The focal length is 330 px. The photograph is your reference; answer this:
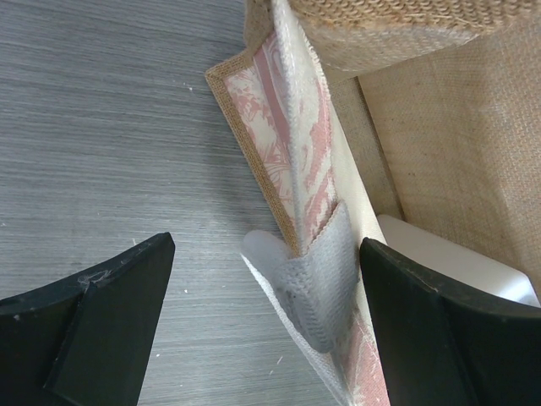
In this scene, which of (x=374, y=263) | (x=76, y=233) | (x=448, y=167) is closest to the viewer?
(x=374, y=263)

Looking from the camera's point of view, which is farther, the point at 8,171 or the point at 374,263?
the point at 8,171

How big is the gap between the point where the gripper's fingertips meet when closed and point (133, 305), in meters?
0.063

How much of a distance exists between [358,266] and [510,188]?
4.92 inches

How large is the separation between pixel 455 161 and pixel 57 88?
29.7 cm

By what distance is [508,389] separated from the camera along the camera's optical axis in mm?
62

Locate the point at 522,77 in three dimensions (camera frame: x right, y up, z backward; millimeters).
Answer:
(120, 60, -156)

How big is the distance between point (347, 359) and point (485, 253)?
0.539 ft

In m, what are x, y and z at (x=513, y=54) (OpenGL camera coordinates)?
(0.114, 0.070, -0.153)

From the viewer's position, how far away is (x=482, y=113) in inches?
7.22

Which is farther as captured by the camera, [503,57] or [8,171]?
[8,171]

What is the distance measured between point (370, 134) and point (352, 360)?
9.63 inches

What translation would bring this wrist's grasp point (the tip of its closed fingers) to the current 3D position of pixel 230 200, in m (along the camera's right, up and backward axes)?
(-0.035, 0.020, -0.160)

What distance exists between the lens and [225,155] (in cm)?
29.8

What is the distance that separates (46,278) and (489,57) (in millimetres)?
351

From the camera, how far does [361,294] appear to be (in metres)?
0.136

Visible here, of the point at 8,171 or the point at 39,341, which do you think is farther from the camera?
the point at 8,171

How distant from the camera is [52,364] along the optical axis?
2.64 inches

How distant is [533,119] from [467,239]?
0.110 meters

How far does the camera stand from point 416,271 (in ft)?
0.332

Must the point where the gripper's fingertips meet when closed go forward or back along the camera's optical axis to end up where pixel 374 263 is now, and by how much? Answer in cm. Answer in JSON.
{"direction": "back", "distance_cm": 2.1}

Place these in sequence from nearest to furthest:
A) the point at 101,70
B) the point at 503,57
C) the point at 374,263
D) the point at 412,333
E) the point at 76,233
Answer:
the point at 412,333 → the point at 374,263 → the point at 503,57 → the point at 101,70 → the point at 76,233

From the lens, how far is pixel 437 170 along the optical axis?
9.81 inches

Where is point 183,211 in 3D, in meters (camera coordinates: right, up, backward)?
(-0.078, -0.007, -0.300)

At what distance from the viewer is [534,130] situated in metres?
0.165

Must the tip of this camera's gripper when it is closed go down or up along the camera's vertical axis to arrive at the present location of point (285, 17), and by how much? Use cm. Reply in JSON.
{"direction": "up", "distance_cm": 7.2}

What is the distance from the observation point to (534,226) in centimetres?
19.1
